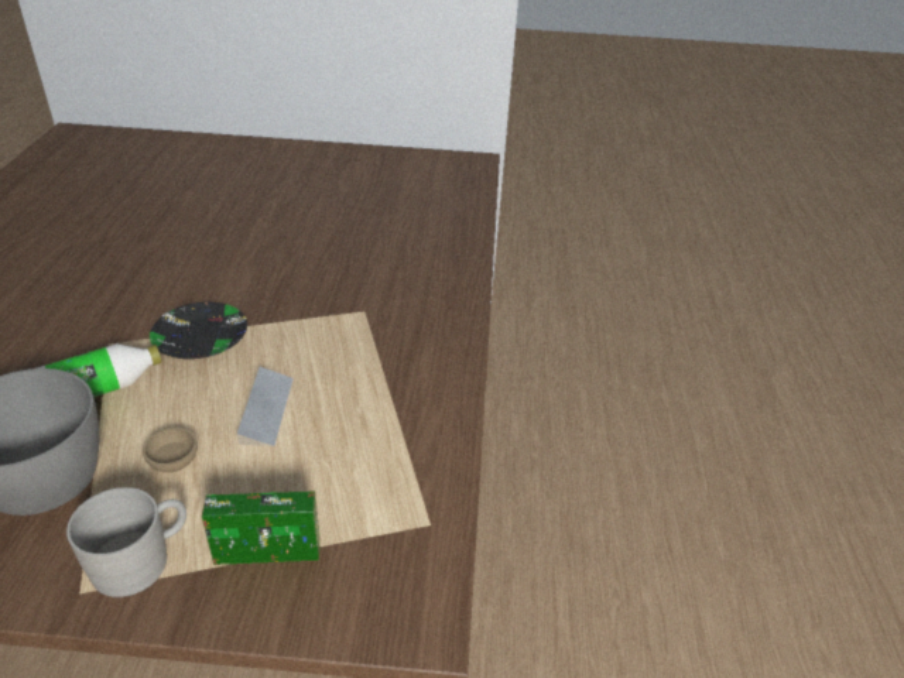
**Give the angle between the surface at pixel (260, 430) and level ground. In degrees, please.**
23

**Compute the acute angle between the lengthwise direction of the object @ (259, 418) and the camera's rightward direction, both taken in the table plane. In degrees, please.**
89

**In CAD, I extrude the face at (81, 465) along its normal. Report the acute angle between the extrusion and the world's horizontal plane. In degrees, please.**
11

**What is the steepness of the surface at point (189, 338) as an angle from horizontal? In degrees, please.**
0

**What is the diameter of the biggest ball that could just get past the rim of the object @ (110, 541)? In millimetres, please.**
91

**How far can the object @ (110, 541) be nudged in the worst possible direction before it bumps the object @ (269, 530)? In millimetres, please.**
36

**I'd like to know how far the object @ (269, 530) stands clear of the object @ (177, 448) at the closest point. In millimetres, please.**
134

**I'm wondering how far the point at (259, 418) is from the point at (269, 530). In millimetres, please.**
248

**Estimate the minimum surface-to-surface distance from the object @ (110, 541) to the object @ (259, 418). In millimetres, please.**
156

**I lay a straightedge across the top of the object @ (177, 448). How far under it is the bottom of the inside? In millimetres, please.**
20

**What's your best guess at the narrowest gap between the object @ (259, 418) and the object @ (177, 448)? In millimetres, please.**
53

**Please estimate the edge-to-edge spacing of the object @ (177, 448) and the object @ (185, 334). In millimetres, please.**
156

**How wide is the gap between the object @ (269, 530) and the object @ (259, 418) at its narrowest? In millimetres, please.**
164

